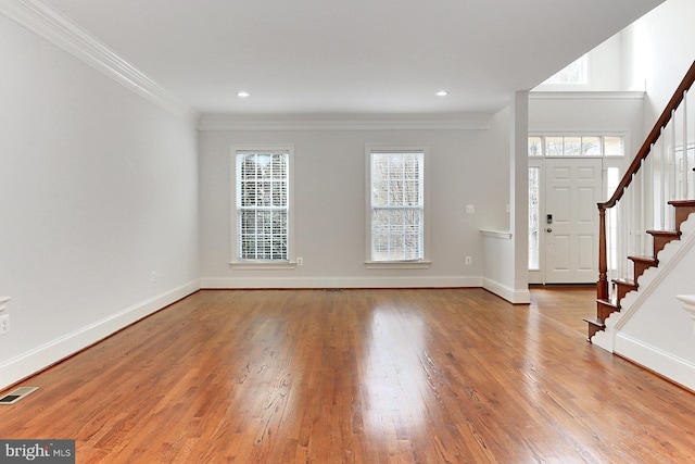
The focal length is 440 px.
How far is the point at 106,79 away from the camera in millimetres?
4078

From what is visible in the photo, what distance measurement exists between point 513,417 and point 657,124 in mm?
2422

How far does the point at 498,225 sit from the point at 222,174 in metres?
4.27

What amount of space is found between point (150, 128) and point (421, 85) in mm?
3085

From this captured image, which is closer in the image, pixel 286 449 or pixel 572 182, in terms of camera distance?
pixel 286 449

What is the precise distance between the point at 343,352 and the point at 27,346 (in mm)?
2200

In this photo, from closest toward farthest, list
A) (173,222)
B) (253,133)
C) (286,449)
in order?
(286,449)
(173,222)
(253,133)

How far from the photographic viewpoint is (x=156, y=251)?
5.11 m

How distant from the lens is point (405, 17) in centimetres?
332

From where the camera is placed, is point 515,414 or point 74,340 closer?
point 515,414

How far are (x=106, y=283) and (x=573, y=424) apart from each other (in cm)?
381

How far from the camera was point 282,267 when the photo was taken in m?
6.73

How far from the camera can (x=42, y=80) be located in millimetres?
3215

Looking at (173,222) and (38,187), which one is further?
(173,222)

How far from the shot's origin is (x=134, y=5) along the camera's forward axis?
3123 millimetres

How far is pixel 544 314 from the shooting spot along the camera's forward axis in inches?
192

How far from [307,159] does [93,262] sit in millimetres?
3552

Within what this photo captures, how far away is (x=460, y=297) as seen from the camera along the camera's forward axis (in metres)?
5.97

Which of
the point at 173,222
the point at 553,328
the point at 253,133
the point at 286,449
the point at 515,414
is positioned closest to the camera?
the point at 286,449

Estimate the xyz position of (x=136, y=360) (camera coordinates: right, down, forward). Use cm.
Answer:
(-160, 97, 336)

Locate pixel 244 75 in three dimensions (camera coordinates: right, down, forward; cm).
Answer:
(-107, -164, 465)

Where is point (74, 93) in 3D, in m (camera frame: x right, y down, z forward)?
(-2.20, -1.11, 3.58)

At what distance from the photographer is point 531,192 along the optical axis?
22.9 feet
